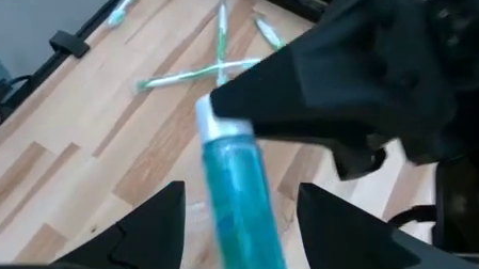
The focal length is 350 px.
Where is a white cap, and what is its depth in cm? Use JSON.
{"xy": [217, 128], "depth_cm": 13.6}
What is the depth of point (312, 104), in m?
0.128
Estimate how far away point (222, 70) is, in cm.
51.0
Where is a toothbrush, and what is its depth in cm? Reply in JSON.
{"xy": [117, 14], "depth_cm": 54.6}
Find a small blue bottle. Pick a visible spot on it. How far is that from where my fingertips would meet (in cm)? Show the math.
Where the fingertips would meet: at (243, 195), depth ≈ 10.9 cm
Small blue bottle: at (255, 268), depth ≈ 11.8 cm
Ahead = object depth - fingertip depth = 11.8 - 10.9 = 0.9 cm
Right of the fingertips ≈ 0.5 cm
Down from the fingertips ≈ 2.7 cm
Distance = √(ahead² + right² + down²) = √(0.9² + 0.5² + 2.7²) = 2.9 cm
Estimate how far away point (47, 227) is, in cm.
41.6
